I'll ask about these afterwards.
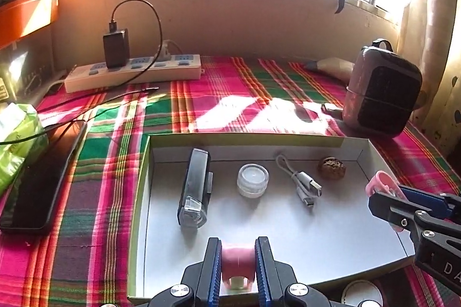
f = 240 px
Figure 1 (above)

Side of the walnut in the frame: right.
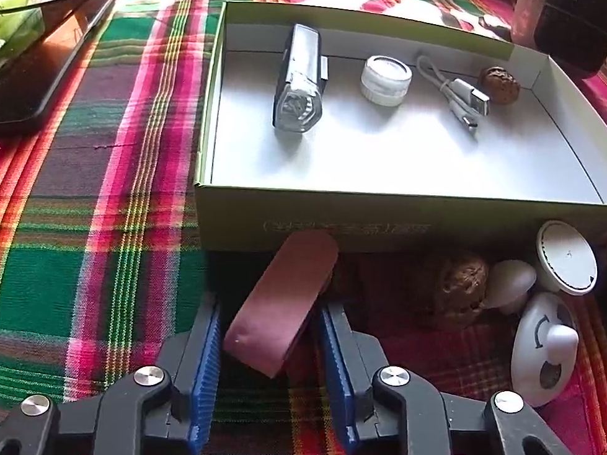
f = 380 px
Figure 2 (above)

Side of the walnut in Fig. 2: right.
